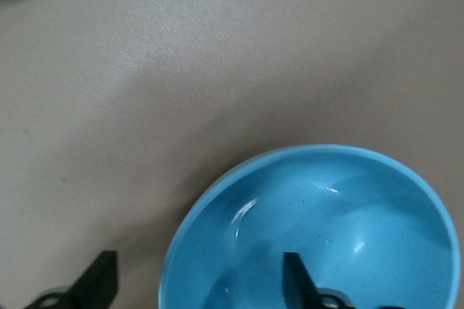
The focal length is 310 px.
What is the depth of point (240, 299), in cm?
17.3
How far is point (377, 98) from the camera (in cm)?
16.8
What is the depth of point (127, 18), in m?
0.149
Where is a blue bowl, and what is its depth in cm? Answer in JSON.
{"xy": [346, 229], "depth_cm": 17.3}
